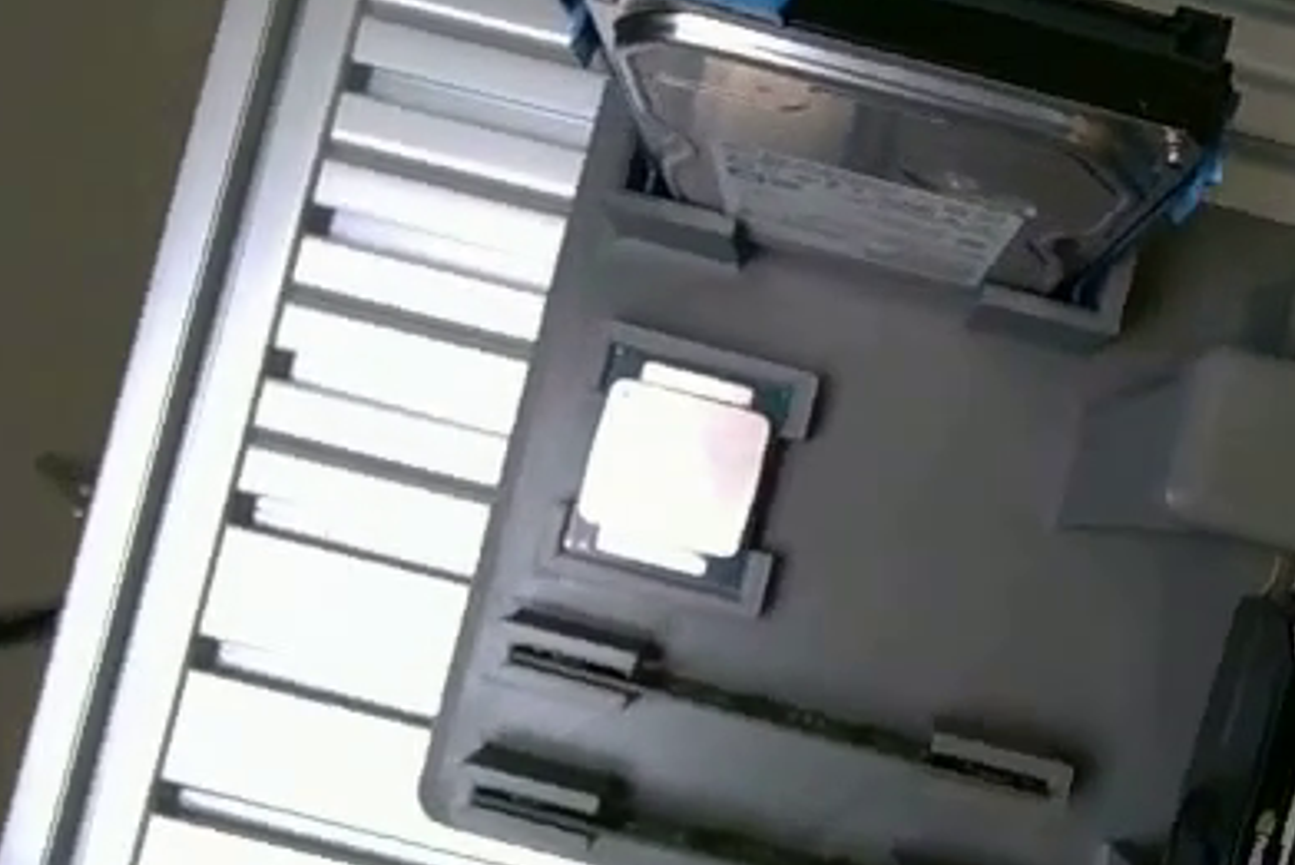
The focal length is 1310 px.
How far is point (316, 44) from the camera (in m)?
0.354
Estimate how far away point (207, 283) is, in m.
0.352
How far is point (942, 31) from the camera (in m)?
0.195
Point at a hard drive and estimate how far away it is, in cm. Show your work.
Position in the image: (885, 104)
Edges: (572, 5), (1200, 193)
Apparent size = sqrt((1200 - 572)**2 + (193 - 5)**2) = 656 px
Real size ~ 10.8 cm
Depth = focal length * real size / apparent size = 1310 * 10.8 / 656 = 21.6 cm
